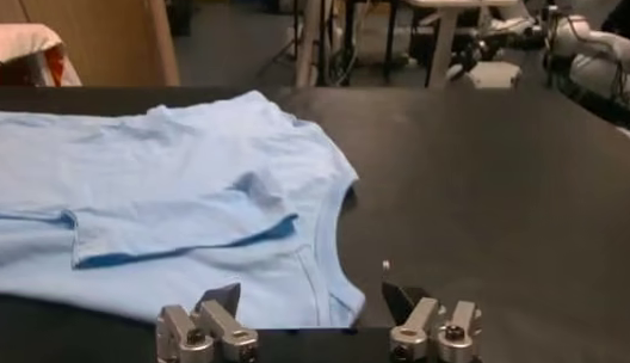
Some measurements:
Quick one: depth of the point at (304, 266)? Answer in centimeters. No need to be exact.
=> 28 centimeters
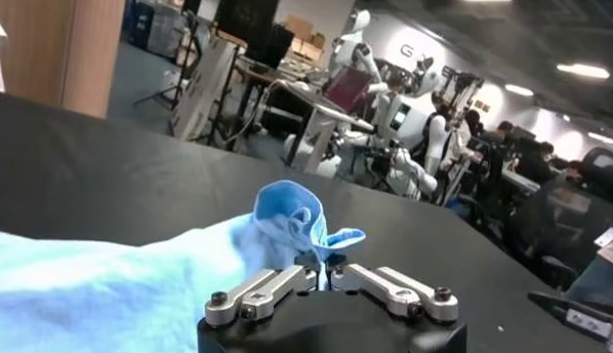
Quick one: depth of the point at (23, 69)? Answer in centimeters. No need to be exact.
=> 149 centimeters
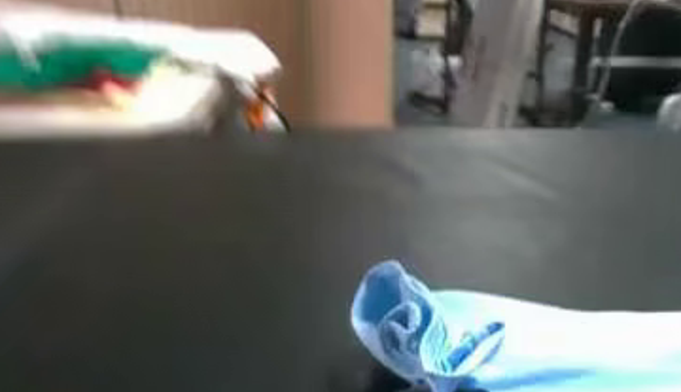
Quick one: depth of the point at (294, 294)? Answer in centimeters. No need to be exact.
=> 34 centimeters
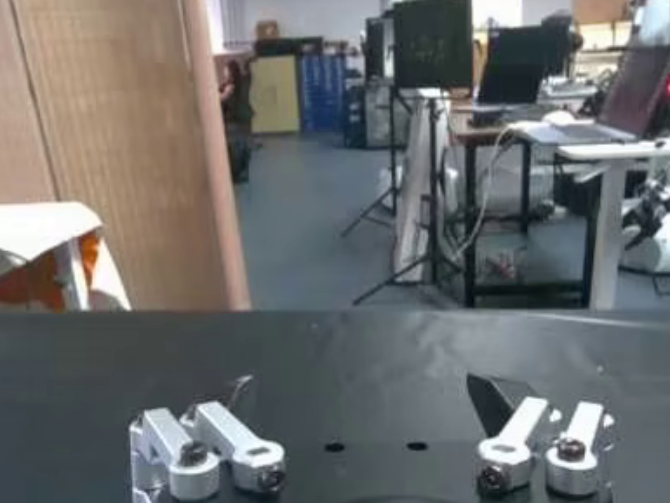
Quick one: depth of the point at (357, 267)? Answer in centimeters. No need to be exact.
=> 307 centimeters
